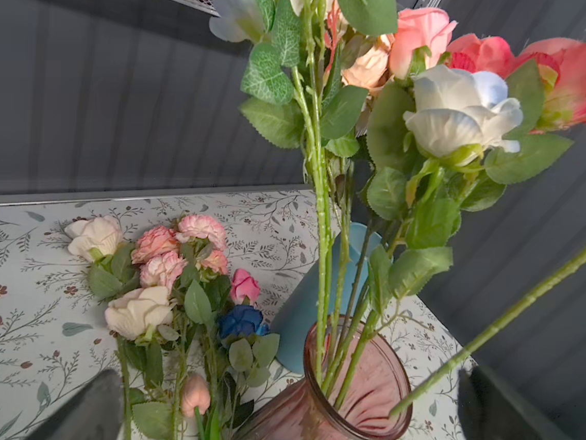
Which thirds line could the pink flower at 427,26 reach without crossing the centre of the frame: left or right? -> Right
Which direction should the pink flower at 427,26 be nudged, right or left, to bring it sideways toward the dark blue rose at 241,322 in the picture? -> Left
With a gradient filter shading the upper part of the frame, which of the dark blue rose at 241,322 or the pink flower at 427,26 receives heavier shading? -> The pink flower
